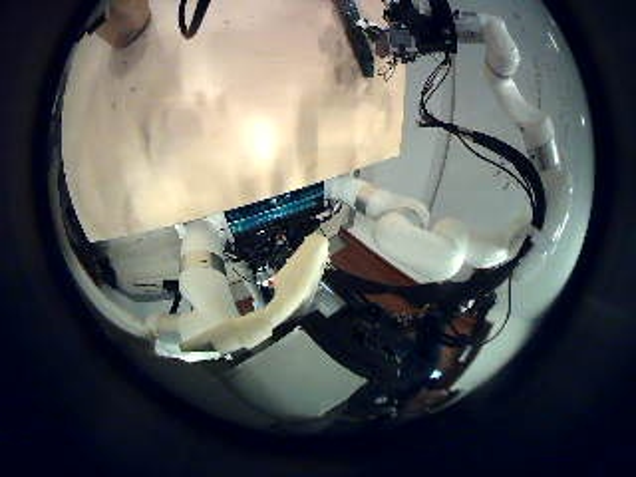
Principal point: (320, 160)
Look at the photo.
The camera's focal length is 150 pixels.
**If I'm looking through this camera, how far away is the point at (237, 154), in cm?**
Approx. 28.3 centimeters

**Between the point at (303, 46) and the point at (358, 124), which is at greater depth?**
The point at (358, 124)

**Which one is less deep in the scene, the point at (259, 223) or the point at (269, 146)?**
The point at (269, 146)

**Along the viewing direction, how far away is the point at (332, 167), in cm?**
Approx. 44.9 centimeters

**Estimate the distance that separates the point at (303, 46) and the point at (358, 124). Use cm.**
Approx. 28.0 centimeters

